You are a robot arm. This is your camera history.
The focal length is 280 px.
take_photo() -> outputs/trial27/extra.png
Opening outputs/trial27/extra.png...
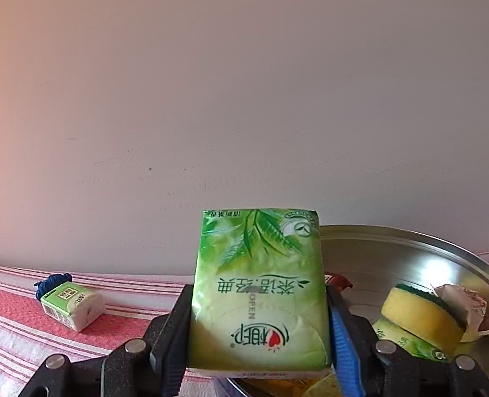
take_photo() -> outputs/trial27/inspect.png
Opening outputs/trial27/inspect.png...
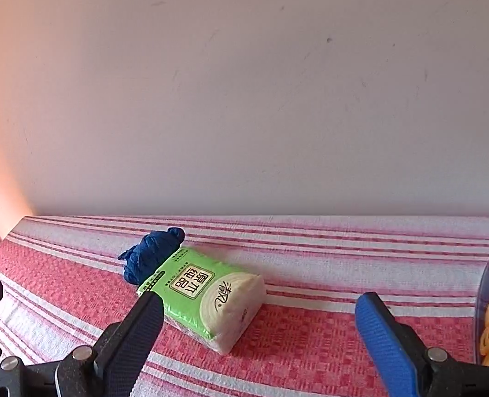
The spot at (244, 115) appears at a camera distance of 0.228 metres.
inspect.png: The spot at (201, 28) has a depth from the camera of 0.191 metres.
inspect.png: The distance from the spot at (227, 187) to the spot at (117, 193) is 0.142 metres.
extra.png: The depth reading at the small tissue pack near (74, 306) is 0.245 metres.
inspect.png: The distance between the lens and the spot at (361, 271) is 0.186 metres.
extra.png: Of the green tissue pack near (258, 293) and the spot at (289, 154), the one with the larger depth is the spot at (289, 154).
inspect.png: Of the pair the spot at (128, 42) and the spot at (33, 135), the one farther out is the spot at (33, 135).
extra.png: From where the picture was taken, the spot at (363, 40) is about 0.322 metres away.
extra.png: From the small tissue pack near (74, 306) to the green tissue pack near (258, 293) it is 0.248 metres.
